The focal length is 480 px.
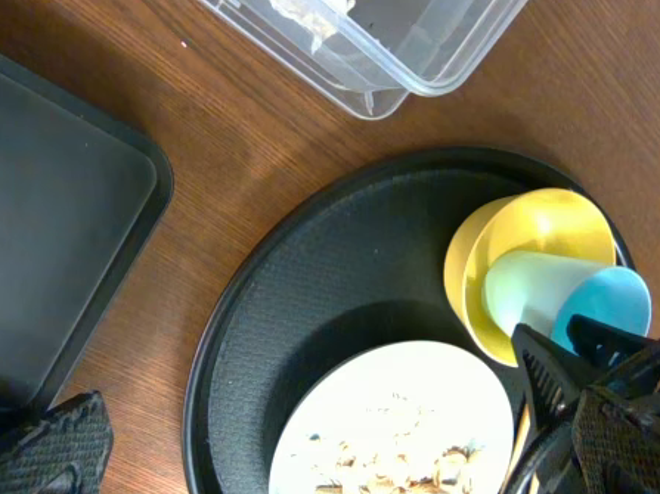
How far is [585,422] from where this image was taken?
0.297 feet

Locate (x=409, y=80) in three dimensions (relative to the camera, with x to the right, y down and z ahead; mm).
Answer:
(34, -70, 200)

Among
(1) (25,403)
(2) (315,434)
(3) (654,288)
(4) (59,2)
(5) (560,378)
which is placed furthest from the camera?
(3) (654,288)

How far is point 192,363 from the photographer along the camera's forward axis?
11.97 inches

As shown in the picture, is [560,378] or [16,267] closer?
[560,378]

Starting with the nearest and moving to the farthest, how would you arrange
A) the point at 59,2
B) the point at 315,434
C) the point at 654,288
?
the point at 59,2 < the point at 315,434 < the point at 654,288

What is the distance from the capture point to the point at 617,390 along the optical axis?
0.209 metres

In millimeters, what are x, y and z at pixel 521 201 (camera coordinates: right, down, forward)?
(128, -31, 315)

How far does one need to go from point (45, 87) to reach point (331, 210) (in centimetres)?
16.9

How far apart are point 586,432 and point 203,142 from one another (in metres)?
0.247

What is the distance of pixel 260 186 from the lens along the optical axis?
11.64 inches

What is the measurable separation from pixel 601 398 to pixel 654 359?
0.539ft

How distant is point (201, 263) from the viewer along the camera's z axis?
294 millimetres

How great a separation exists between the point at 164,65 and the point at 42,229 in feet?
0.367

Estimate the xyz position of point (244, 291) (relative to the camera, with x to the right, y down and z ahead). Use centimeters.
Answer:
(-5.3, 2.8, 30.2)

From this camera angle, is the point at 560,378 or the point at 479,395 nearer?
the point at 560,378

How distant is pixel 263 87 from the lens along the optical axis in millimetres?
285

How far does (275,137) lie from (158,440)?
204 millimetres

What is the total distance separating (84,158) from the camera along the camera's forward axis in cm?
26.4

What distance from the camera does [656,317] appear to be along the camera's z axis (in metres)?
0.414

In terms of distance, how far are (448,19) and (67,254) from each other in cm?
27.1

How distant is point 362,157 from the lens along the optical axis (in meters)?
0.311

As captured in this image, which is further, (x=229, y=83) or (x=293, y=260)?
(x=293, y=260)
